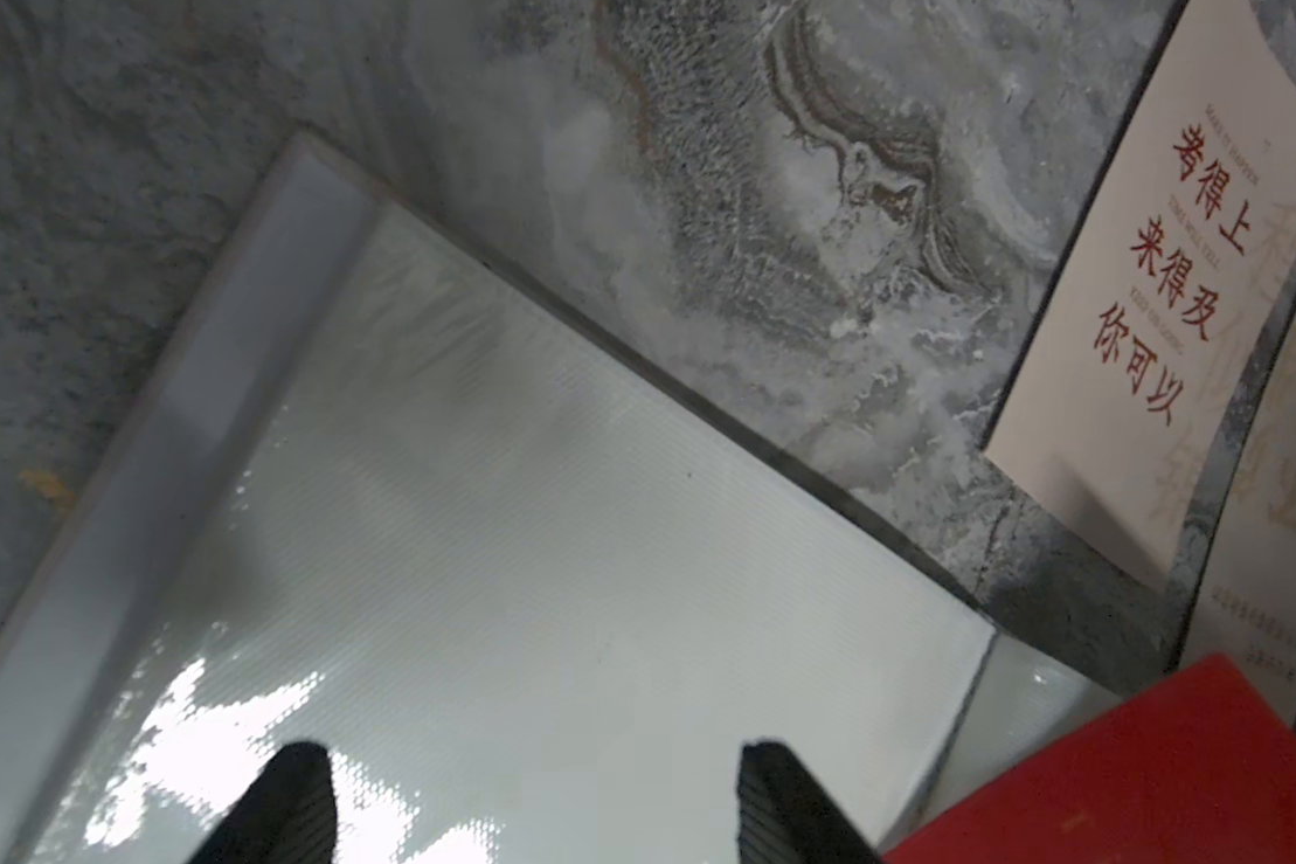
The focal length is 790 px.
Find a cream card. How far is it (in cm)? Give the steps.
Pixel: (1210, 195)
Edge pixels: (1070, 526), (1268, 49)
Apparent size = √((1268 − 1070)² + (526 − 49)²) = 516 px
Real size ≈ 14.1 cm
Distance = focal length × real size / apparent size = 790 × 14.1 / 516 = 21.6 cm
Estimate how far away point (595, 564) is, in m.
0.14
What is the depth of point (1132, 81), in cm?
20.0
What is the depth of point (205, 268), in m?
0.11
